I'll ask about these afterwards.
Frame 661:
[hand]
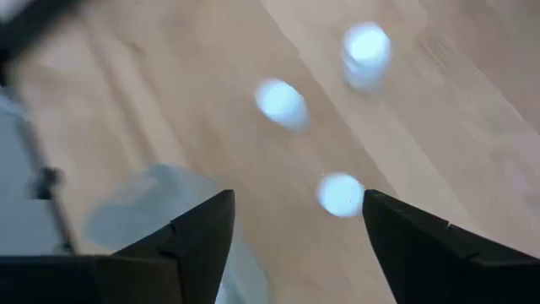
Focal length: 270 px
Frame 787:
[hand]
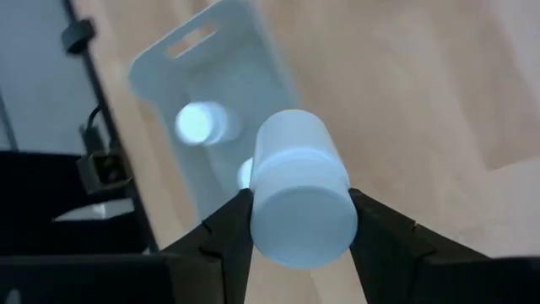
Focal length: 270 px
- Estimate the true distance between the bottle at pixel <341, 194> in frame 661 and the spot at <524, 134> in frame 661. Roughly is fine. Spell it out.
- one hundred ninety-eight millimetres
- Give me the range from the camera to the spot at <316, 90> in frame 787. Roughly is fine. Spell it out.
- two hundred eighty-one millimetres
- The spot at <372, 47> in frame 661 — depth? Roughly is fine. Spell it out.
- two hundred forty-nine millimetres
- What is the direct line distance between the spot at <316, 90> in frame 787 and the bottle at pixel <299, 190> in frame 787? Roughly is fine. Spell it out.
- two hundred twelve millimetres
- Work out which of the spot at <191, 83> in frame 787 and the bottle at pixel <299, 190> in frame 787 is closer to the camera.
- the bottle at pixel <299, 190> in frame 787
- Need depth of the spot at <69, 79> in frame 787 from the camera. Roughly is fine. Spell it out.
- three hundred eighty-eight millimetres
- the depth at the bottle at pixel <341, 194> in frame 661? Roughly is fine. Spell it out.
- two hundred forty-five millimetres
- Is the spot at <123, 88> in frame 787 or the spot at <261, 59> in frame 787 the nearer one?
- the spot at <261, 59> in frame 787
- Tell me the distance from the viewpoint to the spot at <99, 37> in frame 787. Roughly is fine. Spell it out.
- three hundred sixty-six millimetres
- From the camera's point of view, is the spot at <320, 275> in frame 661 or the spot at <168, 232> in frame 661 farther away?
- the spot at <320, 275> in frame 661
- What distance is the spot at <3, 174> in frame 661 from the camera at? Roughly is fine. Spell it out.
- four hundred sixty-six millimetres
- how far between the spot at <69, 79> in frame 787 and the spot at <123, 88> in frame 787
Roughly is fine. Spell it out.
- one hundred millimetres
